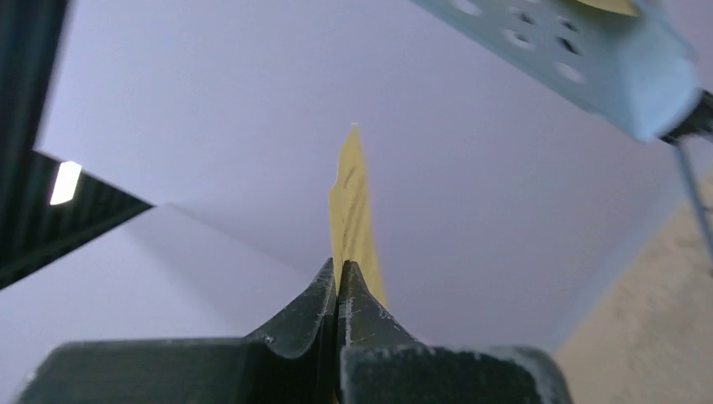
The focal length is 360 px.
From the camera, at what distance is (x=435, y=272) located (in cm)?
70.1

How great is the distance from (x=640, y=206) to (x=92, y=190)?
9.007ft

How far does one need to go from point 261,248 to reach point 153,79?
0.361 metres

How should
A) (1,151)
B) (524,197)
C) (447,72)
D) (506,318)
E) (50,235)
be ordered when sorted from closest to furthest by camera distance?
(447,72), (524,197), (506,318), (1,151), (50,235)

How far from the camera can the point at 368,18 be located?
0.560 m

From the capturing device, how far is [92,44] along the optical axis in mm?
621

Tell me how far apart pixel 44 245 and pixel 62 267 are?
1.919m

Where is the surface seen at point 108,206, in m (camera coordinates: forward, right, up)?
(2.376, -1.689, -0.010)

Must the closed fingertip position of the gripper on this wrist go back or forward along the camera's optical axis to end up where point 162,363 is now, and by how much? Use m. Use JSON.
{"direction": "back", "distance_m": 0.117}

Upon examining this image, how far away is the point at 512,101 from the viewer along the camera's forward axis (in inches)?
22.76

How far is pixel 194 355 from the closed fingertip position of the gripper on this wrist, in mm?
117

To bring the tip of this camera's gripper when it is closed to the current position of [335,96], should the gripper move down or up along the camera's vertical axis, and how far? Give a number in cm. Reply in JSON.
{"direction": "up", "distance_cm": 20.7}

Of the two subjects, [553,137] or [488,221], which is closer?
[553,137]

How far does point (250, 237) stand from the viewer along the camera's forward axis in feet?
2.354

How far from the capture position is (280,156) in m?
0.653

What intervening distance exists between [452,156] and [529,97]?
0.493 feet

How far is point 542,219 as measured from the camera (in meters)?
0.642

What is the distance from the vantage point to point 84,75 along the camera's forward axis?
63.7cm

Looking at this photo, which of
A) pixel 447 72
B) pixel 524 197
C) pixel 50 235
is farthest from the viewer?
pixel 50 235

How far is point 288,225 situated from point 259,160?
0.447 feet

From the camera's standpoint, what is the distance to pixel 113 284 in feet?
1.869

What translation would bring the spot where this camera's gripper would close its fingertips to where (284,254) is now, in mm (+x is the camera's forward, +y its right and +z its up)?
(575, -147, -74)

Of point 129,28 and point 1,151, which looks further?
point 1,151

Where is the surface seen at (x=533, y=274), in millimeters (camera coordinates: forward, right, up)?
(684, 326, -132)

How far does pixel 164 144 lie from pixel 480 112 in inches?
22.26

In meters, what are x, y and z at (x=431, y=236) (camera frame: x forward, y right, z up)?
(0.675, 0.130, -0.059)

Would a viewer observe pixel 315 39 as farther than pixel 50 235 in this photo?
No
